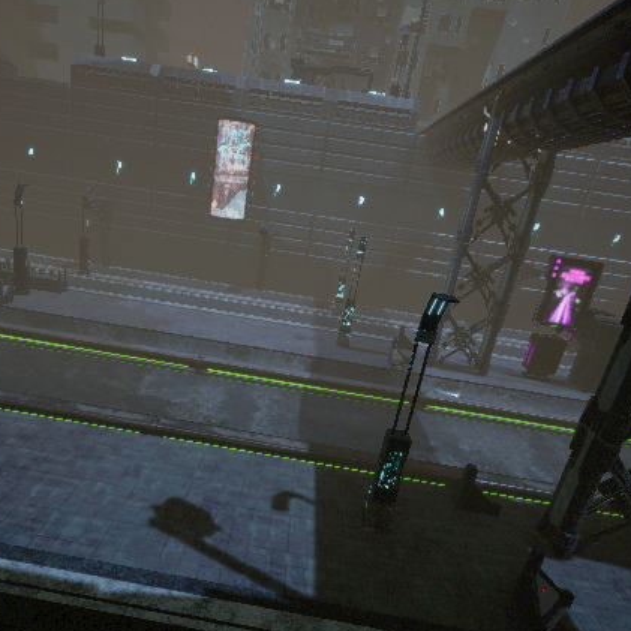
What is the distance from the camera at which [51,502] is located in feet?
31.2

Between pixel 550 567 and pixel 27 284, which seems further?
pixel 27 284

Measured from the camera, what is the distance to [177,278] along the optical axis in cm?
3623

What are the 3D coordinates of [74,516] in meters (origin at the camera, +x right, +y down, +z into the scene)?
(-5.13, 4.26, 9.24)

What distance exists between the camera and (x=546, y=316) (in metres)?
24.9

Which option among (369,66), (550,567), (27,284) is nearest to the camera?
(550,567)

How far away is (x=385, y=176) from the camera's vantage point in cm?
3565

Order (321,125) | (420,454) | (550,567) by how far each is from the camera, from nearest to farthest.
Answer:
(550,567) → (420,454) → (321,125)

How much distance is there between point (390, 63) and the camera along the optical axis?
47.2 m

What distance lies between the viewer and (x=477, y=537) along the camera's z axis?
11363 mm

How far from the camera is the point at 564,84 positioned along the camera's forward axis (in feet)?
55.1

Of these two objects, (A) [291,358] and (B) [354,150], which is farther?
(B) [354,150]

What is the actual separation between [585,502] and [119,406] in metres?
14.4

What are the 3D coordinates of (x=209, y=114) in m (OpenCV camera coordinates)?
(-7.53, -13.56, 34.45)

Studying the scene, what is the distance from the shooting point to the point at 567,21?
69.8 metres

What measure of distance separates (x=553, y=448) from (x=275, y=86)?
28.4 meters

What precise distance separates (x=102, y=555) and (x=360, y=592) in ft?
16.6

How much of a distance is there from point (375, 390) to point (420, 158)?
20.1 meters

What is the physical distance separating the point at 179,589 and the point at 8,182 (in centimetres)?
3748

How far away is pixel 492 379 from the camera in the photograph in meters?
24.2

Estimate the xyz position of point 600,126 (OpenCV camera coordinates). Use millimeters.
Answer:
(8237, -5377, 15952)

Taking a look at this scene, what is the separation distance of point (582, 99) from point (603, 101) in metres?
1.21

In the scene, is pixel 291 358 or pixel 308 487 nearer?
pixel 308 487
